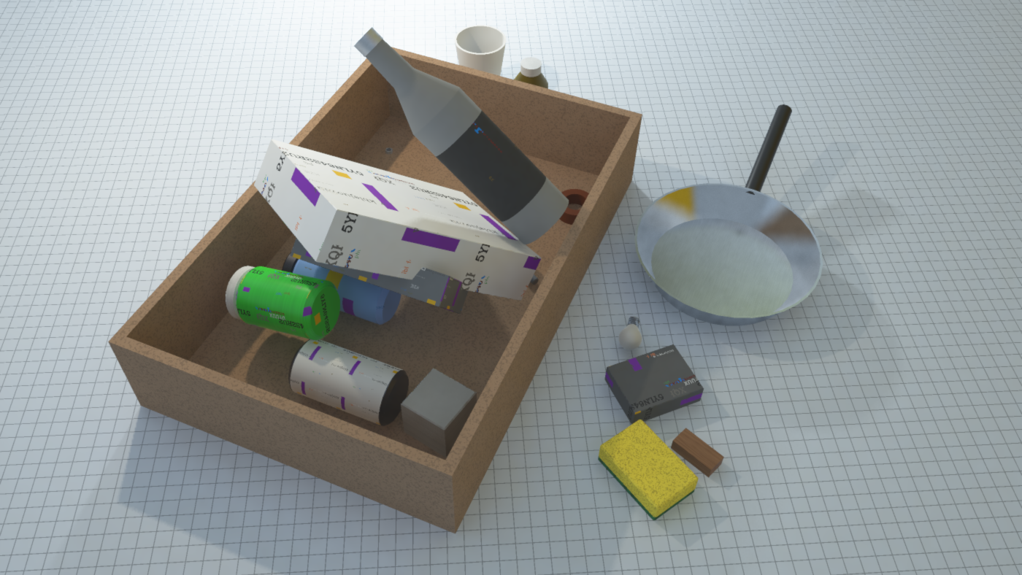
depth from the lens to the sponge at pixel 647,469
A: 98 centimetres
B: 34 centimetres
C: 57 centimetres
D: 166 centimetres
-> A
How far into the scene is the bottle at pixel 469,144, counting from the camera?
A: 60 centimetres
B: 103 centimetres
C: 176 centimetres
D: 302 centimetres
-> B
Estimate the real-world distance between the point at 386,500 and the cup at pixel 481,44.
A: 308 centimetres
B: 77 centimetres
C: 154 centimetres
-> B
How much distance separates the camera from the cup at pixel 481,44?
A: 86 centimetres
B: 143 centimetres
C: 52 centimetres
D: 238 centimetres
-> B
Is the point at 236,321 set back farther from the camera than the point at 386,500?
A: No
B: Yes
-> B
